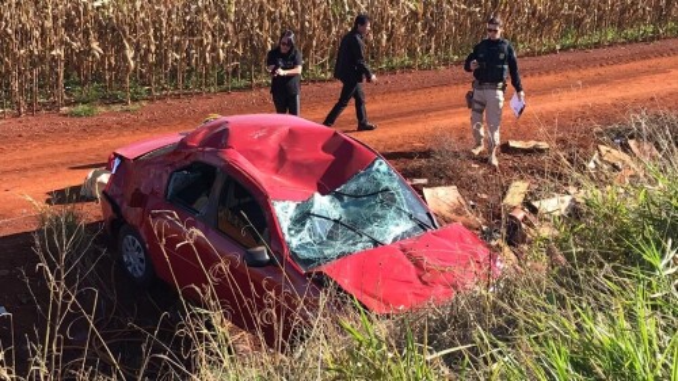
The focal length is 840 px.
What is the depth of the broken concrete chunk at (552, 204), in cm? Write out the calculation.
Endpoints: (530, 203), (573, 203)
True size: about 36.8 cm
Size in pixels = 573 - 530 = 43 px
Distance from the camera = focal length * true size / size in pixels = 840 * 36.8 / 43 = 718.9 cm
